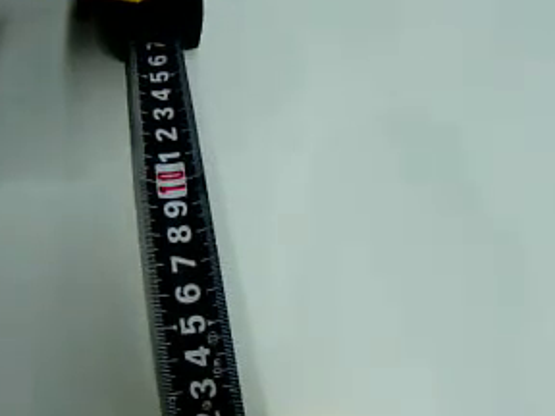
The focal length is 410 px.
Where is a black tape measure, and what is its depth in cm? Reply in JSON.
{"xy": [187, 316], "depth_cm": 12.1}
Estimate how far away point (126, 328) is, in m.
0.139
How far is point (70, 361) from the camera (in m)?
0.137
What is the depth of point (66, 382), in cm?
13.5
